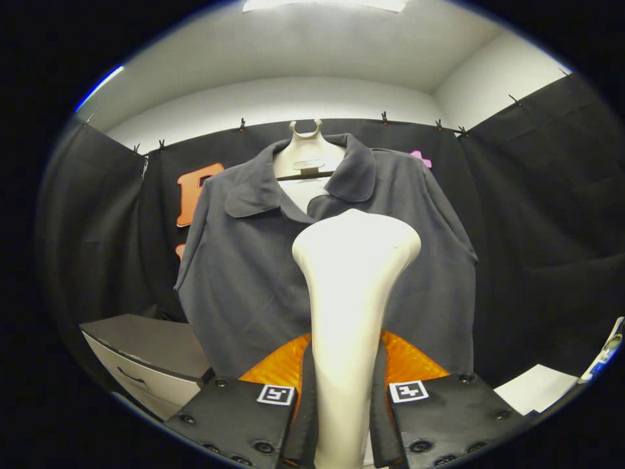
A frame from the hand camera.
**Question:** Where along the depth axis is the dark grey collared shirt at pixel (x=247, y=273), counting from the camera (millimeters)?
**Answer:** About 275 mm.

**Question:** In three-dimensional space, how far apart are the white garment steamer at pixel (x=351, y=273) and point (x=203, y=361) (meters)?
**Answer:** About 0.401 m.

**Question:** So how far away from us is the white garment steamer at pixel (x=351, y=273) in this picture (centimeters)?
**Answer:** About 12.0 cm.

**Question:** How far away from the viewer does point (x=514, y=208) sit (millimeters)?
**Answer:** About 672 mm.

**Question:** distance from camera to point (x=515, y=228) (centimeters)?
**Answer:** About 66.5 cm.

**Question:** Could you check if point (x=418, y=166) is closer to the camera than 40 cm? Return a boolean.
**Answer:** True

